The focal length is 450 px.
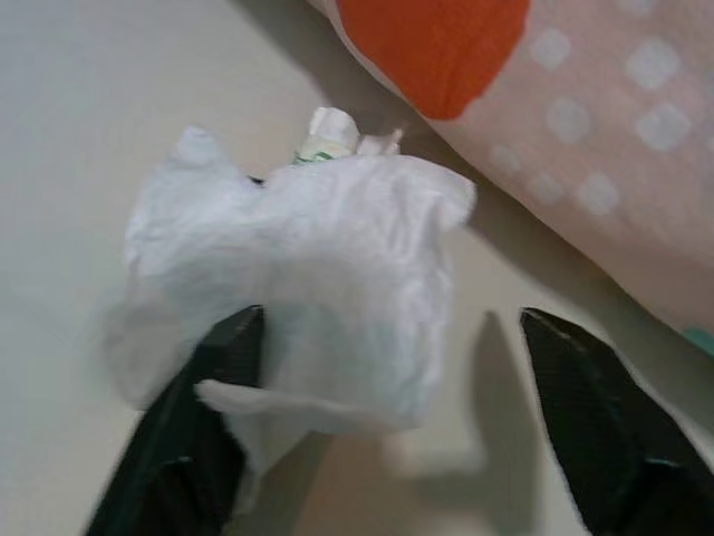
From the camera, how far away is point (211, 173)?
116 millimetres

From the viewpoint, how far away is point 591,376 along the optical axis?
7.9 cm

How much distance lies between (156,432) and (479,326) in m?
0.09

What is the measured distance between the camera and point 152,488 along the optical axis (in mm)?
61

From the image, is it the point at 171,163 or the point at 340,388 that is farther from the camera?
the point at 171,163

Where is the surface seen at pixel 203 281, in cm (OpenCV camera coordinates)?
(-3.7, 0.5, 10.7)

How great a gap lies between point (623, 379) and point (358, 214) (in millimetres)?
62

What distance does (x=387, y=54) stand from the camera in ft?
0.46

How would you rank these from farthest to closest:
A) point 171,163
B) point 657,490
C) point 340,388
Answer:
point 171,163 → point 340,388 → point 657,490

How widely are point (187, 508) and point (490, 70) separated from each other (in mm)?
121

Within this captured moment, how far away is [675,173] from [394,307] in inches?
3.02

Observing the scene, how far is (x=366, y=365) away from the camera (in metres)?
0.09

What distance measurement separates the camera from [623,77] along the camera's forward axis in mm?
107

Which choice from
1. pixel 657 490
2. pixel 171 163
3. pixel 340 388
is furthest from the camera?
pixel 171 163

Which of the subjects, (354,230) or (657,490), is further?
(354,230)

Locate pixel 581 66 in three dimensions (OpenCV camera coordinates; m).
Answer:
(0.055, -0.048, 0.111)

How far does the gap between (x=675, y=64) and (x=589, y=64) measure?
0.02m

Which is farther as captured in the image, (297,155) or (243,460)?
(297,155)

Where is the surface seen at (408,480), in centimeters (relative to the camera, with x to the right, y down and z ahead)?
(1.2, 5.1, 10.6)

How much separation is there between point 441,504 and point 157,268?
0.09 m

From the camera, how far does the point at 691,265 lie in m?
0.12

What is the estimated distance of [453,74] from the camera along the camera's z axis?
0.13 metres

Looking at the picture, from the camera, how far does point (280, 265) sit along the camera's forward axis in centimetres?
10.6
